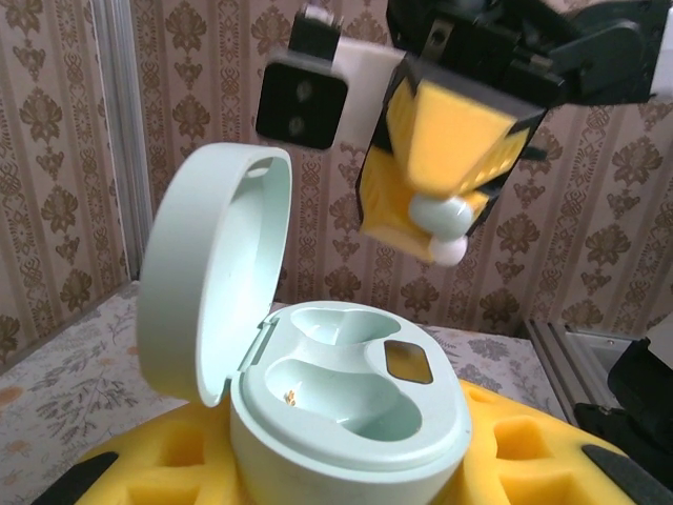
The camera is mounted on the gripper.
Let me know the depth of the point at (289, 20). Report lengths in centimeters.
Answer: 61 cm.
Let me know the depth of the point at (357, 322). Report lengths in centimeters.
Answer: 10 cm.
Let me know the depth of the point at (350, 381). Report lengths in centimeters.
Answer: 8 cm.
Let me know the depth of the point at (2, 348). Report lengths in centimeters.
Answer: 55 cm.
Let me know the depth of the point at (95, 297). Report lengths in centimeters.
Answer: 71 cm.
